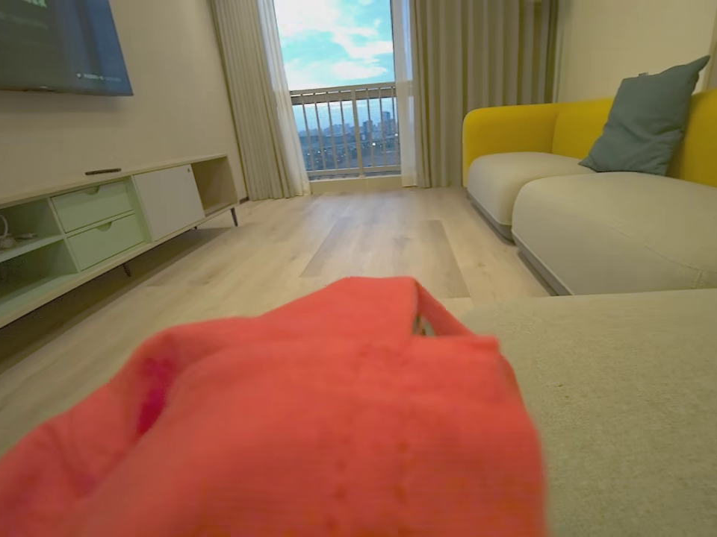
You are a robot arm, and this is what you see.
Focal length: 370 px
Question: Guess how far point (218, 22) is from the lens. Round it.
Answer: 3.5 m

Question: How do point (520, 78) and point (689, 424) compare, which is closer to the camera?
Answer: Point (689, 424)

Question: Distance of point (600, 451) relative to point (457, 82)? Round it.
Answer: 3.8 m

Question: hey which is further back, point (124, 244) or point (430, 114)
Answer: Point (430, 114)

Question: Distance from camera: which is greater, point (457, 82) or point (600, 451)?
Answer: Point (457, 82)

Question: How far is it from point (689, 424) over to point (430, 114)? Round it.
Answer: 3.7 m

